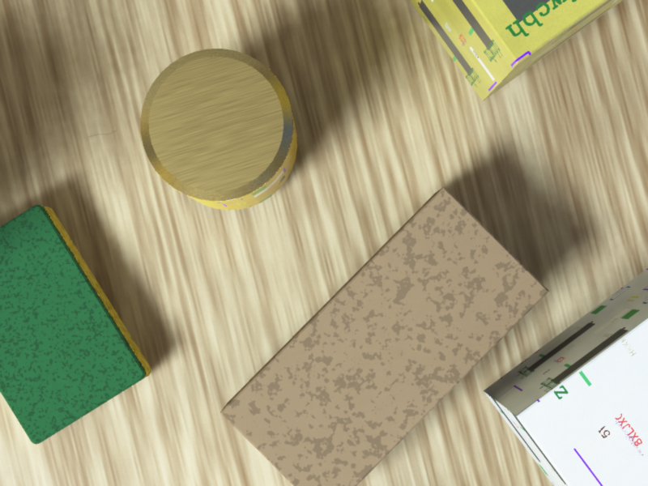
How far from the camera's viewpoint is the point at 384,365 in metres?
0.824

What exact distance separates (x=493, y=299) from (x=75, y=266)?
7.87 inches

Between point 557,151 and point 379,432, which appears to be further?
point 557,151

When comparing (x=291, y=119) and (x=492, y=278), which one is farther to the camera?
(x=492, y=278)

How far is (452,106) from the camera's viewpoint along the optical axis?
0.891 metres

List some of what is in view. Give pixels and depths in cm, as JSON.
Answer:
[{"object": "box", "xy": [385, 348], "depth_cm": 82.4}, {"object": "can", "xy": [219, 129], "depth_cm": 76.8}]

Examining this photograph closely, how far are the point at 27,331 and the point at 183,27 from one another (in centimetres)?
17.0

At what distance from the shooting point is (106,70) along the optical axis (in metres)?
0.891

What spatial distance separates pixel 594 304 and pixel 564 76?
4.49 inches

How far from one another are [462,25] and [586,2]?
0.079m

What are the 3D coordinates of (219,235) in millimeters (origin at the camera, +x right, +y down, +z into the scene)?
(-52, -4, 890)

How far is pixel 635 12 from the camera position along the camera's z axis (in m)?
0.891

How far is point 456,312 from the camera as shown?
0.824 meters

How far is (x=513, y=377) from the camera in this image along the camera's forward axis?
85.5 centimetres

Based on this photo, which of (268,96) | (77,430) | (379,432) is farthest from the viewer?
(77,430)

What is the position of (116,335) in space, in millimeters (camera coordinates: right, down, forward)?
(-99, 44, 855)

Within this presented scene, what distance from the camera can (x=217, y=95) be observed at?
76.9 centimetres

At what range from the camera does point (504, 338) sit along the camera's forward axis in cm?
88.9
